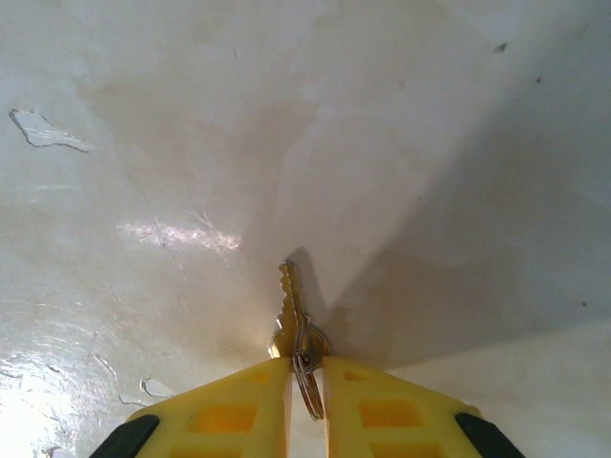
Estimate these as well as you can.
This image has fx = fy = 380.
Input: Tell me how far into the scene pixel x=303, y=274 sits, measured from the camera. Measure in inches. No need to be exact.
Output: around 3 inches
Input: Looking at this photo, what's the depth of pixel x=118, y=262? Measure in inches. No need to be exact.
Output: around 3 inches
Input: Estimate the real-world distance between pixel x=118, y=262 and pixel x=441, y=258. Measure in inches. No need to be exact.
Output: around 3 inches
